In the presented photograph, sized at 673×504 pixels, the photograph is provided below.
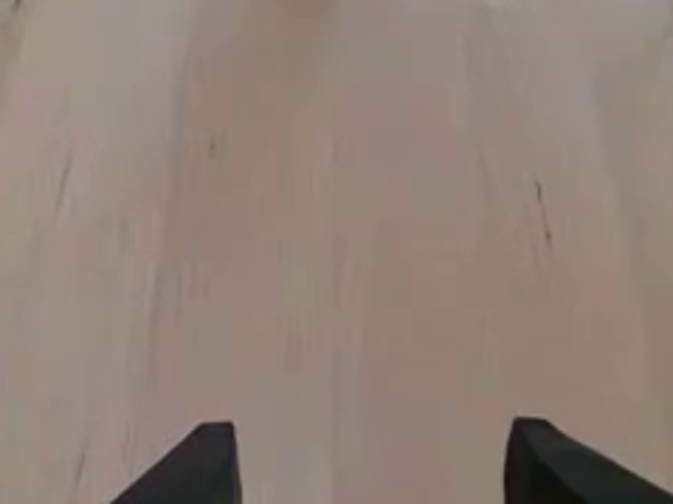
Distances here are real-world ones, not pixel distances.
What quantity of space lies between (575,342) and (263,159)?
0.102 metres

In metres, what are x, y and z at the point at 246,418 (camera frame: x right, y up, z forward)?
(-0.022, -0.040, 0.214)

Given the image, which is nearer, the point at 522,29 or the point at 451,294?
the point at 451,294

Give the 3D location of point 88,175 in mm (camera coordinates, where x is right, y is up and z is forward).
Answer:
(-67, 20, 243)

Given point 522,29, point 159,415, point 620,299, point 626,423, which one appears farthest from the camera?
point 522,29

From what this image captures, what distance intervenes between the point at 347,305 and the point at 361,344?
12 millimetres

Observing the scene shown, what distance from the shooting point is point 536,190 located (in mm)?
290

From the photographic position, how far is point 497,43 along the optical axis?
32.9 cm

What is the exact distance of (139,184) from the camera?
0.247 meters

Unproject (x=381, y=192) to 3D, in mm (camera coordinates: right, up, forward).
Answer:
(12, 17, 271)

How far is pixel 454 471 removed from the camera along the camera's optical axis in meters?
0.222

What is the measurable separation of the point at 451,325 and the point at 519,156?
74 mm

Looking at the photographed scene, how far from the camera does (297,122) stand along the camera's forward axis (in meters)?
0.278

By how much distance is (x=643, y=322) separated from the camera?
0.270m

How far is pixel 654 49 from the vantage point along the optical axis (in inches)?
13.99

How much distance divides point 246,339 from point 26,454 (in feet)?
0.199

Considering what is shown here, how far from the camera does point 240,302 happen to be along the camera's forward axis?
23.3 cm

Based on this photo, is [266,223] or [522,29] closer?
[266,223]

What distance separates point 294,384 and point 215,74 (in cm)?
10.6

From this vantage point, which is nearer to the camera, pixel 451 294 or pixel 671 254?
pixel 451 294

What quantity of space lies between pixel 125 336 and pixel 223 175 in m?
0.060

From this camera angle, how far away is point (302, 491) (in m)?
0.207

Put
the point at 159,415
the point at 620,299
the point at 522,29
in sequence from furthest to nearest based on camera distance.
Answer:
1. the point at 522,29
2. the point at 620,299
3. the point at 159,415
